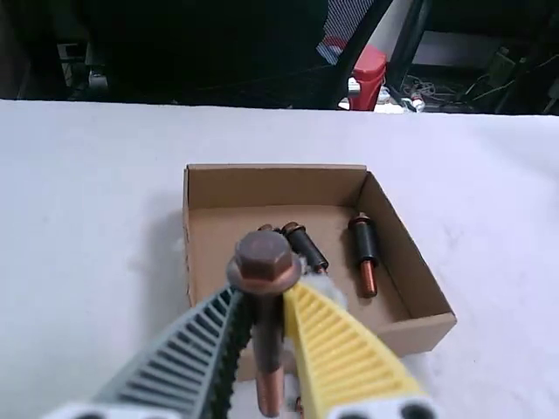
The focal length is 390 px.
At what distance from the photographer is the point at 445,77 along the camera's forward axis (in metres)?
1.938

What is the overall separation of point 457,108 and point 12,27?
1743 mm

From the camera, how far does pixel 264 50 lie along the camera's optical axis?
24.92 inches

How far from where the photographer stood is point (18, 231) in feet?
0.946

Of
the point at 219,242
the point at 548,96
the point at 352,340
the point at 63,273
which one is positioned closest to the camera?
the point at 352,340

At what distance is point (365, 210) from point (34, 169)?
28.9 cm

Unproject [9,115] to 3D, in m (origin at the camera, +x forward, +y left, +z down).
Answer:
(0.393, 0.270, -0.094)

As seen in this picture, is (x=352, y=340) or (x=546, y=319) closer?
(x=352, y=340)

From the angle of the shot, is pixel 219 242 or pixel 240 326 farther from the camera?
pixel 219 242

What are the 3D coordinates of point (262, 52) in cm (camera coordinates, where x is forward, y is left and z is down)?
(63.7, 2.9, -25.3)

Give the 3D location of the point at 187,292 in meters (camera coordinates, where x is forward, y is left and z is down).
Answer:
(0.263, 0.062, 0.055)

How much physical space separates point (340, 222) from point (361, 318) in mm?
94

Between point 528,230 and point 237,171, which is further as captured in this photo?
point 528,230

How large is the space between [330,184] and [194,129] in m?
0.174

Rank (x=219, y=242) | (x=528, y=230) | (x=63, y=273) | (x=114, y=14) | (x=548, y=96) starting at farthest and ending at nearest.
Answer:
(x=548, y=96) → (x=114, y=14) → (x=528, y=230) → (x=219, y=242) → (x=63, y=273)

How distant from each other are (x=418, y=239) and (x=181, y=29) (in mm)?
479

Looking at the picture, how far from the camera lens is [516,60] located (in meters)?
1.638

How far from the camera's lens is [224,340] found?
9.8 cm

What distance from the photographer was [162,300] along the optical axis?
26.2cm

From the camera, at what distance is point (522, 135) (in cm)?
52.5

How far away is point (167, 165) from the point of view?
0.373m

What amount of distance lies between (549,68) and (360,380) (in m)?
1.926

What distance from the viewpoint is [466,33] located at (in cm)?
171.6
